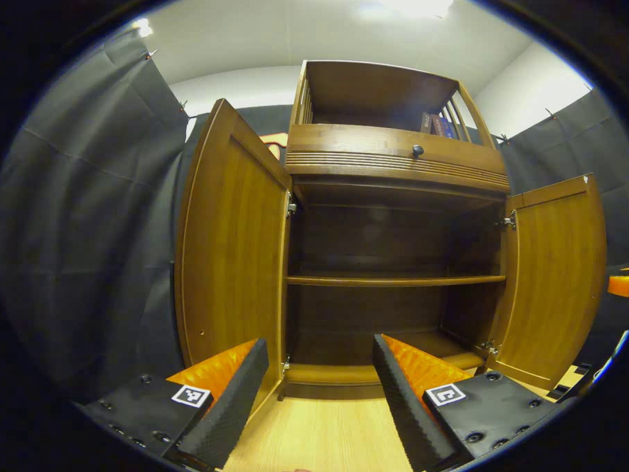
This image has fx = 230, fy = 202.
> Could you estimate how far the brown wooden shoe cabinet at pixel (392,168) is from the camera? I need it in mm. Just the number.
421
> Could you estimate how far pixel (293,169) is from the camera? I need it in mm. Just the number.
433
> Could you estimate how far pixel (354,114) is from the camera? I need it in mm. Just the number.
840
